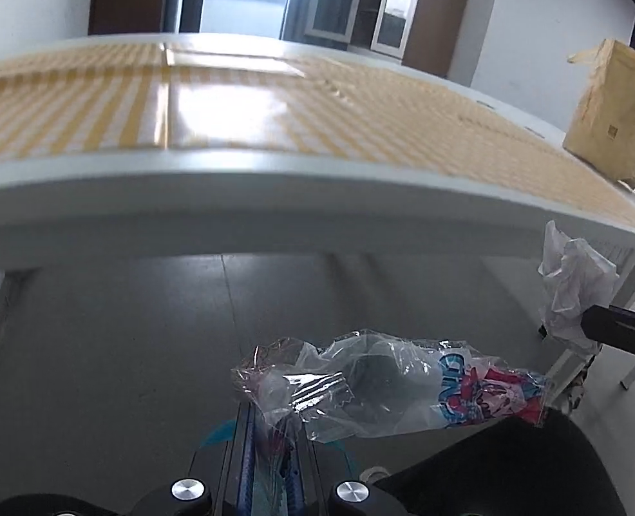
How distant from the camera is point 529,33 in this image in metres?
2.270

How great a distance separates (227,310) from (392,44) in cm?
244.3

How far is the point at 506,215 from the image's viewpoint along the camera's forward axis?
0.282 metres

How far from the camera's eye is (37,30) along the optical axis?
104.9 cm

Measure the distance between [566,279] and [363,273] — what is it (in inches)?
51.68

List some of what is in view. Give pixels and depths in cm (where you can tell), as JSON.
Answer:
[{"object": "yellow checked cloth", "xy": [199, 107], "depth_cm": 28.3}, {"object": "basket", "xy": [215, 433]}, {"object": "clear plastic wrapper", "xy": [392, 388]}, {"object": "brown paper bag", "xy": [614, 107]}]

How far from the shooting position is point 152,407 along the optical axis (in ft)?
2.734

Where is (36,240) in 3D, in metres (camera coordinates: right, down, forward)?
(-0.144, -0.015, 0.168)

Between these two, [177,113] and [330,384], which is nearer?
[330,384]

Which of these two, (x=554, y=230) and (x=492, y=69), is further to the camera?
(x=492, y=69)

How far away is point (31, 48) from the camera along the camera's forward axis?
76.1 centimetres

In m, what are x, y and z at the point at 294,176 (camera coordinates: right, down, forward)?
(-0.011, -0.044, 0.207)

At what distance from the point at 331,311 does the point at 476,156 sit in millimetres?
963

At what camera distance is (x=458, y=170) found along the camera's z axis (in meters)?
0.296

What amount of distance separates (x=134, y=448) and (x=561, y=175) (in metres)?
0.957

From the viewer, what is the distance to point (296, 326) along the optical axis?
46.33 inches

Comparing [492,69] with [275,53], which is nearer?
[275,53]

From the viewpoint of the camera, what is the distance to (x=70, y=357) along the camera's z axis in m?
0.879
